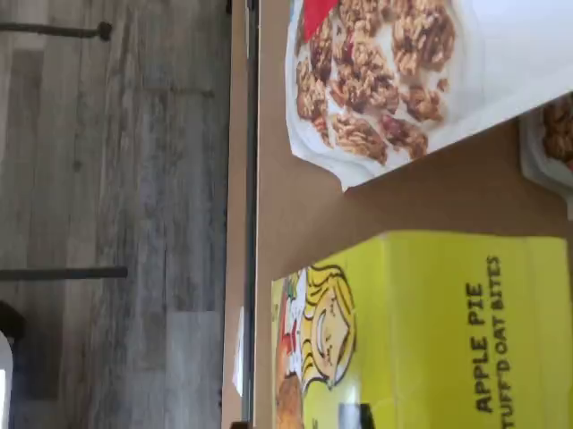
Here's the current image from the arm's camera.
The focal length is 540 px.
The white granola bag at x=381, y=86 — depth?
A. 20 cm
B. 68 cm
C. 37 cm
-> A.
